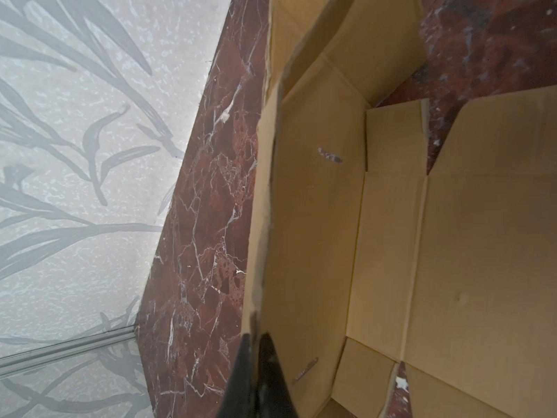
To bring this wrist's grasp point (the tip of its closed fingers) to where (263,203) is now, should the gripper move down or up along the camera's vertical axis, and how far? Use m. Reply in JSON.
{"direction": "up", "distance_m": 0.053}

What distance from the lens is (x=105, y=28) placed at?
34.6 cm

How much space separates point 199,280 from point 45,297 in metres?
0.425

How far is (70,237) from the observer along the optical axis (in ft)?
1.552

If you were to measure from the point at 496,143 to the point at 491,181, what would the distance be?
2.2 cm

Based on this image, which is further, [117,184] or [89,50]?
[117,184]

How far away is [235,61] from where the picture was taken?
0.383 m

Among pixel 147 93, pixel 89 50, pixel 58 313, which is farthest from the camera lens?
pixel 58 313

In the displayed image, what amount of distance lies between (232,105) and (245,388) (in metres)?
0.385

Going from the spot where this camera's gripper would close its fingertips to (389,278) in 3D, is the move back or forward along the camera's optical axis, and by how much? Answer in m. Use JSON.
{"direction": "forward", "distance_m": 0.103}

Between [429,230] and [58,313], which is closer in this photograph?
[429,230]

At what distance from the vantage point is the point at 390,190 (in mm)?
200

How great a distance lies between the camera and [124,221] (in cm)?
53.2

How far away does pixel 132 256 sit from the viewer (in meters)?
0.596

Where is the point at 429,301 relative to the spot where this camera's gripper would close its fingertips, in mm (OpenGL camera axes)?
(118, -11, -87)

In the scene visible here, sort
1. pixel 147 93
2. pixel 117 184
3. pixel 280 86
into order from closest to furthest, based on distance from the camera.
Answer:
pixel 280 86, pixel 147 93, pixel 117 184

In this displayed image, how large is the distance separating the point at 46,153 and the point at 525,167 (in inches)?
23.79

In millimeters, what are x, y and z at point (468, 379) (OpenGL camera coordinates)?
(120, -102, -164)

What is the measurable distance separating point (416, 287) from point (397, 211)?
0.054 metres

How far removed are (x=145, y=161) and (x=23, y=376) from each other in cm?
61.5

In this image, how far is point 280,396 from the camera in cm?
6.4

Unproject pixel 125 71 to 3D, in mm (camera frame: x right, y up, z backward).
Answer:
(-271, 227, -390)

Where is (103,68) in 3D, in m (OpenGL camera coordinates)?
(-0.296, 0.223, -0.368)

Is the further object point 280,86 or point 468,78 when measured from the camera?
point 468,78

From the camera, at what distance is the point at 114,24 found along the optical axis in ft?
1.149

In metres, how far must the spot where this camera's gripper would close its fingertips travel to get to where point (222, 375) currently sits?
0.346

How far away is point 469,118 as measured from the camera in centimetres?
17.8
